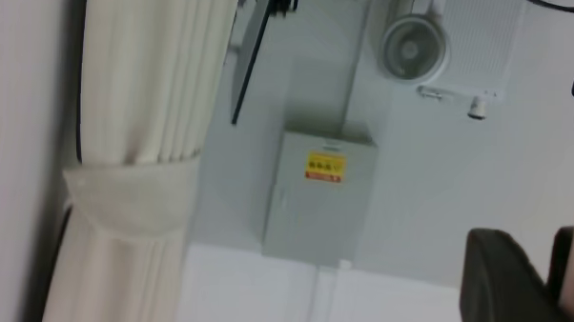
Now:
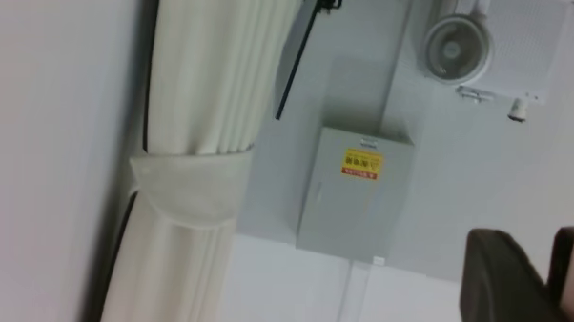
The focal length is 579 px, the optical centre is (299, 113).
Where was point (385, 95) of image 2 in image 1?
[346, 97]
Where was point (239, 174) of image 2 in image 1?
[184, 182]
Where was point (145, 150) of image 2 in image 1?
[79, 160]
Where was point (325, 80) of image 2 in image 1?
[286, 84]
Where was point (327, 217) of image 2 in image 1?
[293, 223]
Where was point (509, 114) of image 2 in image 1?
[469, 113]
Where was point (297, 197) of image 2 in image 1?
[262, 204]
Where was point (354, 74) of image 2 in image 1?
[314, 77]
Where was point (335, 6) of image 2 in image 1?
[290, 9]
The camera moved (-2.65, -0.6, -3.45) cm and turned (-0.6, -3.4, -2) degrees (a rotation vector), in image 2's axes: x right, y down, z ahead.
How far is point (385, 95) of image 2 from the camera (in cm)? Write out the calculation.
Match in image 1: (346, 97)
Lens distortion: small
Corrected for the turn = (346, 97) rotated by (0.6, 3.4, 2) degrees = (381, 93)
Shift in x = 381 - 385 = -4 px, too small to triangulate
Estimated depth: about 337.5 cm
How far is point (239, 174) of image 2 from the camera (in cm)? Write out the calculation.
Match in image 1: (184, 182)
Lens distortion: small
Corrected for the turn = (184, 182) rotated by (0.6, 3.4, 2) degrees = (217, 172)
Shift in x = 217 - 239 = -22 px
Pixels from centre = 217 - 299 = -82 px
Depth = (focal length * move right - pixels from centre * move ahead) / shift = (579 * (-2.65) - (-82) * (-3.45)) / (-22) = (-1534.35 - 282.9) / (-22) = -1817.25 / (-22) = 82.6 cm
